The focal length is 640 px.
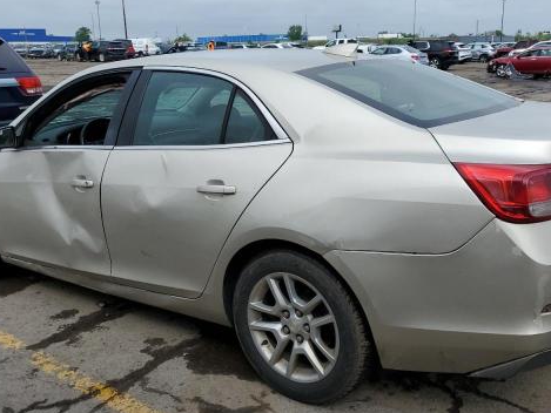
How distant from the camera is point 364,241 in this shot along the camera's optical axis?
246 cm

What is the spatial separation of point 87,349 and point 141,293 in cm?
46

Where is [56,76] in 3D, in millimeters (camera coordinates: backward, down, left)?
(-32962, -6615, 11141)

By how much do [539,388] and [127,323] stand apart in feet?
7.65

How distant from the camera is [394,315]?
97.8 inches

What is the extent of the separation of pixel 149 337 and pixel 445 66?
130ft

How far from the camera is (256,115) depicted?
294 centimetres

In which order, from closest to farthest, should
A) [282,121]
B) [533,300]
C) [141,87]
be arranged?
1. [533,300]
2. [282,121]
3. [141,87]

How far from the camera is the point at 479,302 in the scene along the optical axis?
233cm

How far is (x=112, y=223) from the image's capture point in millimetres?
3401

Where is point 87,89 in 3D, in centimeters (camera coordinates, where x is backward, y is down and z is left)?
(-381, -69, 111)

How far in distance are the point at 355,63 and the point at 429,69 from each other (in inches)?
23.8

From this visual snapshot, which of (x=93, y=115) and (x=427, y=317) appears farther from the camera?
(x=93, y=115)

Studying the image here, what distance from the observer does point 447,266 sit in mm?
2342

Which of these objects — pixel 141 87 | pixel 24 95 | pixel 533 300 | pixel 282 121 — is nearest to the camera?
pixel 533 300

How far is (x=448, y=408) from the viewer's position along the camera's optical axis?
2840mm

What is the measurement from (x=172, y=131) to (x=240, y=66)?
1.61ft

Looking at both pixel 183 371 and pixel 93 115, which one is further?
pixel 93 115

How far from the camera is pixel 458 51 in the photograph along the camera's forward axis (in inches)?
1804

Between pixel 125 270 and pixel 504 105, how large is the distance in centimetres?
217

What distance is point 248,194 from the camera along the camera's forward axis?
9.17 feet

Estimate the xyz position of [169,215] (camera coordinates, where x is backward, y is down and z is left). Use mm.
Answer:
(-3107, 43, 512)

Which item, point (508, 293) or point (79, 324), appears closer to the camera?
point (508, 293)
